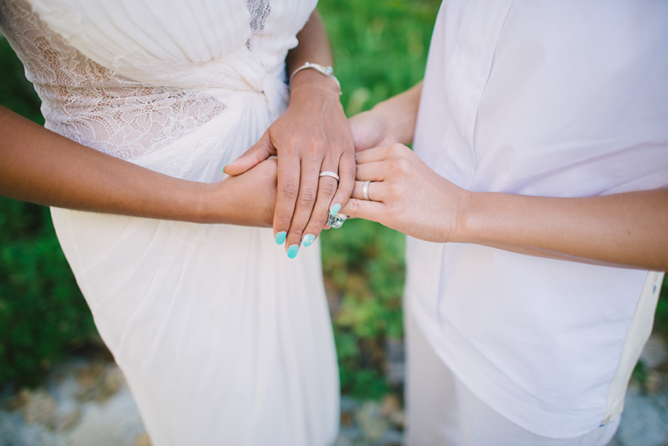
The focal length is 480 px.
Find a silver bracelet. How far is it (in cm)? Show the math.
Location: (319, 69)
Edge pixels: (293, 71), (338, 79)
Size in pixels = sqrt((338 - 293)^2 + (79 - 71)^2) = 46 px
Actual size ≈ 5.6 cm
Depth = focal length * actual size / size in pixels = 480 * 5.6 / 46 = 58.4 cm
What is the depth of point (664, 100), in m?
0.395
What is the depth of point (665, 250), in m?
0.398
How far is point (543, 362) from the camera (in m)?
0.490
